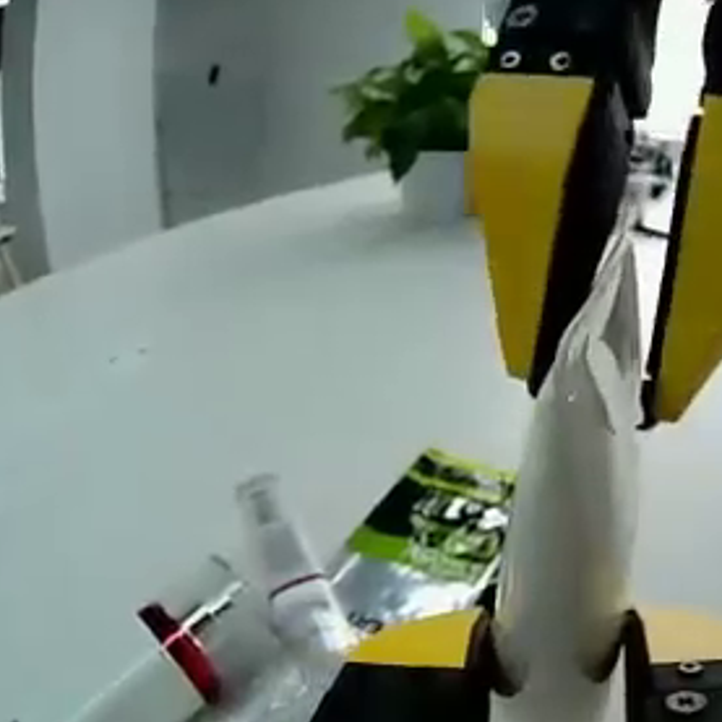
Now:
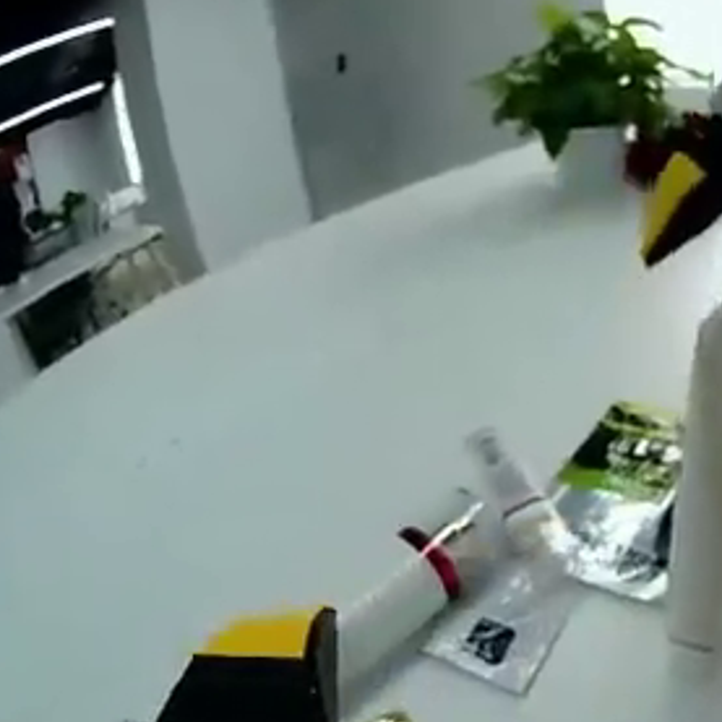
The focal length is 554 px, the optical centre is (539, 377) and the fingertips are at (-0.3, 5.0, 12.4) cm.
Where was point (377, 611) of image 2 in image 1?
[113, 716]
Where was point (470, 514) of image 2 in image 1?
[228, 594]
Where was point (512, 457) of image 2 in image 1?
[289, 517]
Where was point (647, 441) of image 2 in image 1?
[463, 502]
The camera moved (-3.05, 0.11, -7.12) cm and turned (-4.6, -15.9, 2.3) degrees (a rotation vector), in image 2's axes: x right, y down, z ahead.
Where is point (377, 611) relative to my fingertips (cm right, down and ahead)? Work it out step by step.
Same point in image 1: (113, 716)
Lens distortion: too large to triangulate
Depth by eye ≈ 24.8 cm
Right of the camera ≈ -8.0 cm
Down from the camera ≈ 11.6 cm
From the fingertips = (right, down, depth) − fingertips = (-8.0, 11.6, 24.8) − (-0.3, 5.0, 12.4) = (-7.7, 6.6, 12.4) cm
If I closed now, would that point be between the fingertips? no
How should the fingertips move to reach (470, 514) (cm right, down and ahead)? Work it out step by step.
Same point in image 1: (228, 594)
Lens distortion: too large to triangulate
Depth by eye ≈ 29.6 cm
Right of the camera ≈ -3.8 cm
Down from the camera ≈ 7.5 cm
From the fingertips = (right, down, depth) − fingertips = (-3.8, 7.5, 29.6) − (-0.3, 5.0, 12.4) = (-3.5, 2.5, 17.2) cm
If I closed now, would that point be between the fingertips? no
